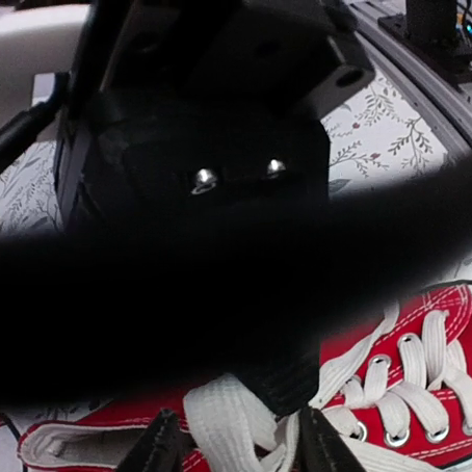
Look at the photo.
If you want to line up with the red shoe at pixel x=444, y=384, is it a left or a right move? right
How far ahead of the fingertips is the red shoe at pixel x=444, y=384, measured along the gripper's pointing direction? 0.015m
